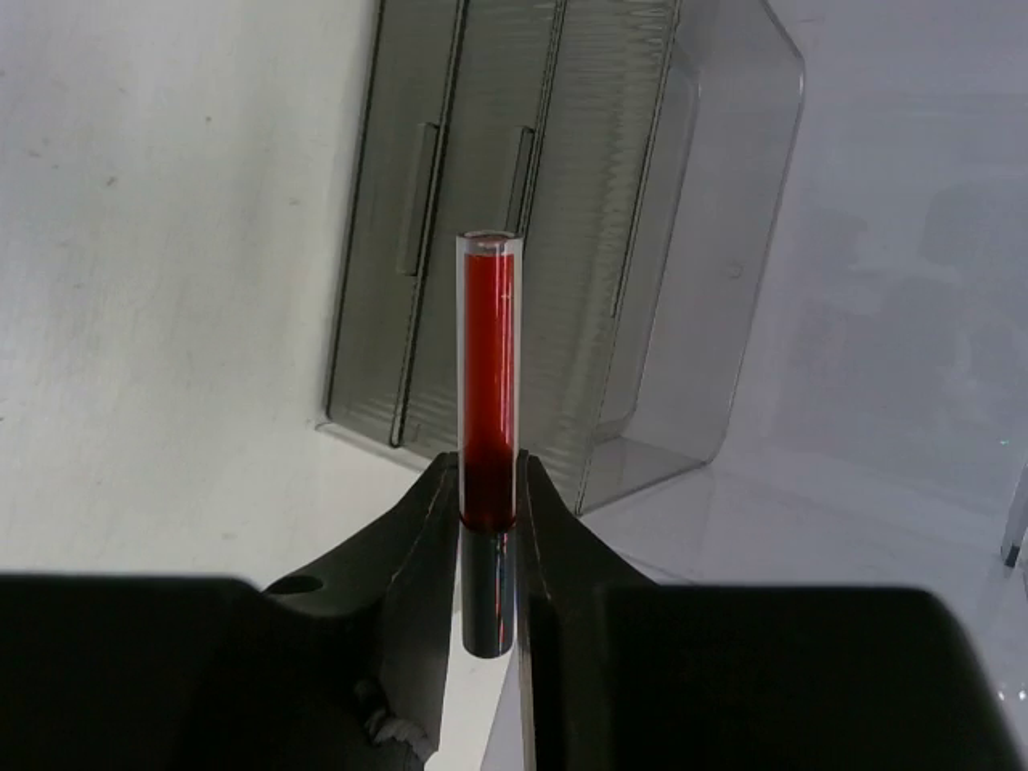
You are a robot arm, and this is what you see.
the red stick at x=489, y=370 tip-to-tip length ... 9.6 centimeters
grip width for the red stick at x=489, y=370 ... 1.2 centimeters
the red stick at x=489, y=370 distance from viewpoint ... 12.9 centimeters
